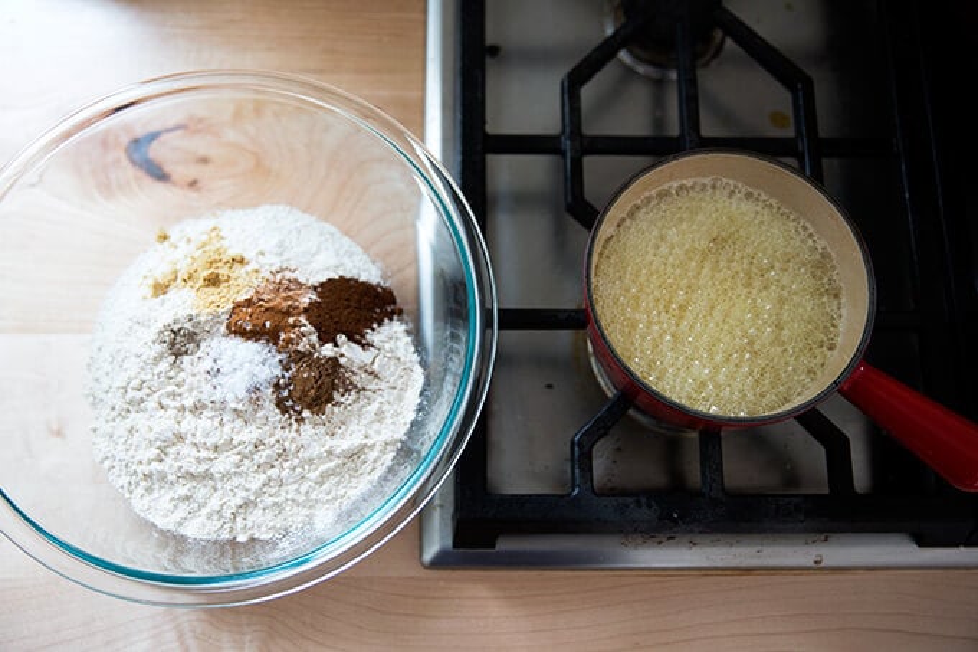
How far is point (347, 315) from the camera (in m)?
0.617
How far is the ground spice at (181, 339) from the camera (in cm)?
59.3
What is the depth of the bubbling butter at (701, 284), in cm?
58.4
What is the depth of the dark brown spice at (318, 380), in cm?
59.1
